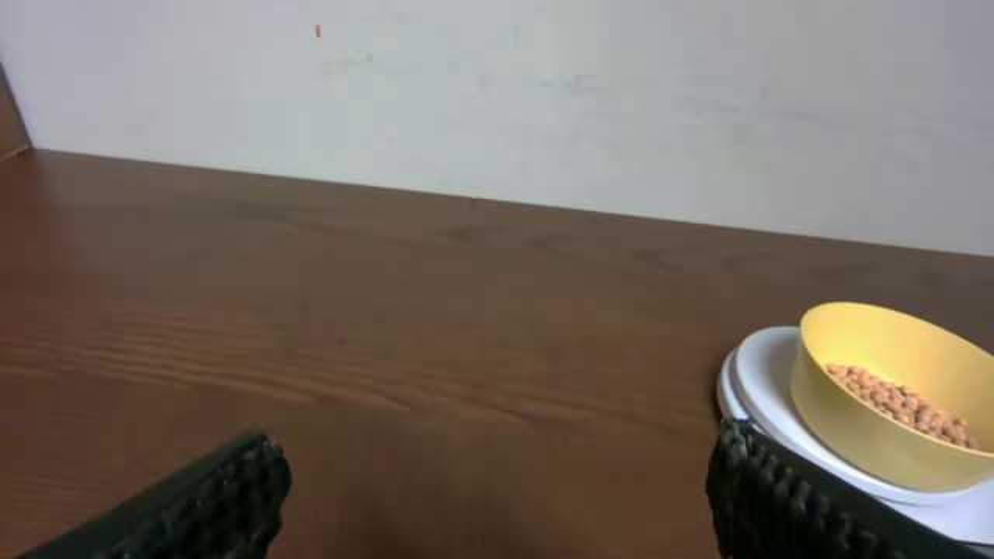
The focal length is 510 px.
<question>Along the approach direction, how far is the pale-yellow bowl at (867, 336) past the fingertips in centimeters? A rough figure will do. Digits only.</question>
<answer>21</answer>
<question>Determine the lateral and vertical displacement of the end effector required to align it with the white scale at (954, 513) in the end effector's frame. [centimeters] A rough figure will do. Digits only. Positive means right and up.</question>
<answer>(24, -16)</answer>
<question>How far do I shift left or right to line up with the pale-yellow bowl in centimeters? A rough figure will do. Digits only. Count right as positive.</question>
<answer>24</answer>
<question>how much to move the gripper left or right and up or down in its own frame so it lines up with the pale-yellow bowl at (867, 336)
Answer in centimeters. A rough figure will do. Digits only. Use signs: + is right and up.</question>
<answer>(24, -10)</answer>
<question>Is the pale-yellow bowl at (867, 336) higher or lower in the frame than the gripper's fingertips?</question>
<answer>higher</answer>
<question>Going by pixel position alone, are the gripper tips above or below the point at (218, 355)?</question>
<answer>below</answer>
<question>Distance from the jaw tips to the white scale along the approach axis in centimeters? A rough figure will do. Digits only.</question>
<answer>12</answer>
